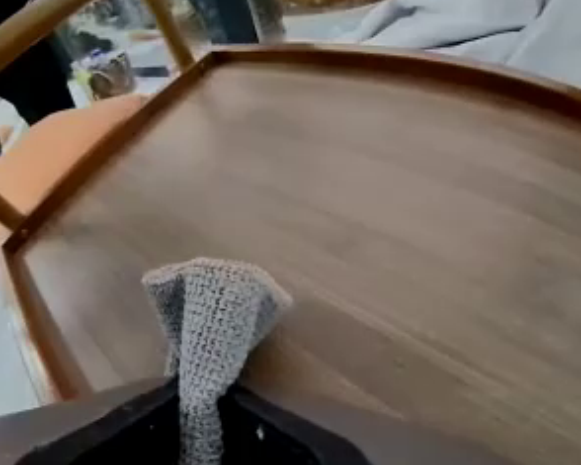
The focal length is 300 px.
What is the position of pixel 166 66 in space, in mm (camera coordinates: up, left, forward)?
(664, 452, 1016)

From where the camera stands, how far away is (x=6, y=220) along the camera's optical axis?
0.177 meters

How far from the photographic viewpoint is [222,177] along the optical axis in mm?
180

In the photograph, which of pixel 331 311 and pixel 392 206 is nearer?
pixel 331 311

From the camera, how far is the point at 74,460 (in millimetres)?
46

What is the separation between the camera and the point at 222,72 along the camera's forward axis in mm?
267

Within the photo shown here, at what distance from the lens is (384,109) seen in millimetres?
186

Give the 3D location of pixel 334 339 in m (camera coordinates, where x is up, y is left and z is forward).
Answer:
(-0.041, -0.018, 0.115)

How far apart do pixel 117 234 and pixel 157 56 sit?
132.1 cm

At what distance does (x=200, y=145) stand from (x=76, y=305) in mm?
139

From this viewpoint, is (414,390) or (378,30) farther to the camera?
(378,30)

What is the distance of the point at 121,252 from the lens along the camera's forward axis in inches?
6.28

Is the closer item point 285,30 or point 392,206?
point 392,206

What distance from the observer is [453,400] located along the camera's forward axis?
3.76 inches

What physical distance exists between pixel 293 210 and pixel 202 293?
76 millimetres

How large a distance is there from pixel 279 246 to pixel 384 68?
15.7cm

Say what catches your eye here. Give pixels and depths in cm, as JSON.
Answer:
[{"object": "cloth", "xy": [202, 321], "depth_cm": 8.9}]

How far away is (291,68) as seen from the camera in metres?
0.239
